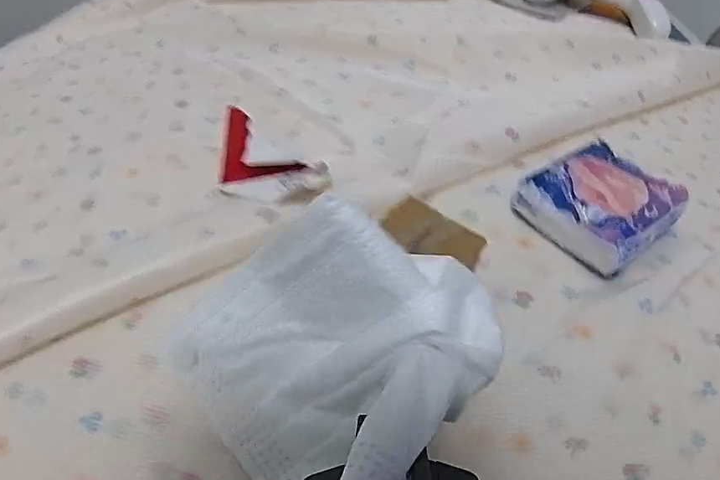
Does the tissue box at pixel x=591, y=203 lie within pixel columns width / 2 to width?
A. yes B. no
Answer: A. yes
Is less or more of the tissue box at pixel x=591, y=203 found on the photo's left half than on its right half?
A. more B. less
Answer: B. less
